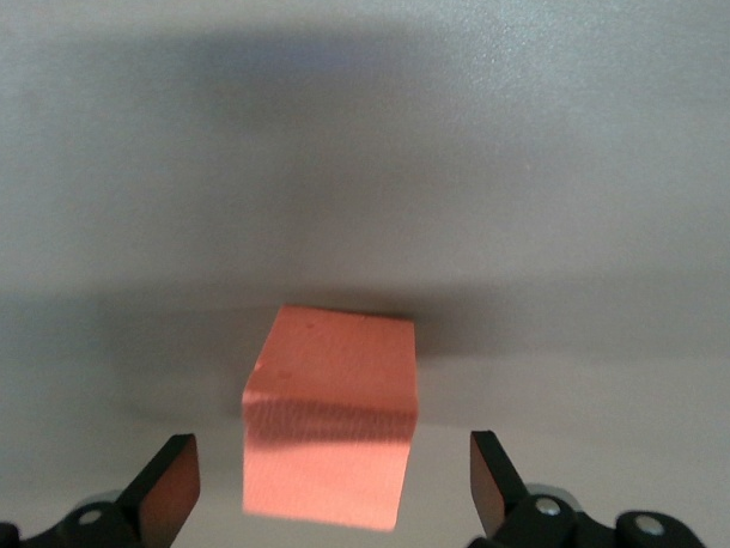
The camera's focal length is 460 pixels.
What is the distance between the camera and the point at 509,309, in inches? 8.0 in
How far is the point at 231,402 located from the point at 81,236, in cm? 10.4 cm
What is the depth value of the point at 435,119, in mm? 171 mm
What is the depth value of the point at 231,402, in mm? 232 mm
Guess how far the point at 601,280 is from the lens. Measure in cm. 19.5 cm
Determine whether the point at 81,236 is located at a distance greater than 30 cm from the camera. No
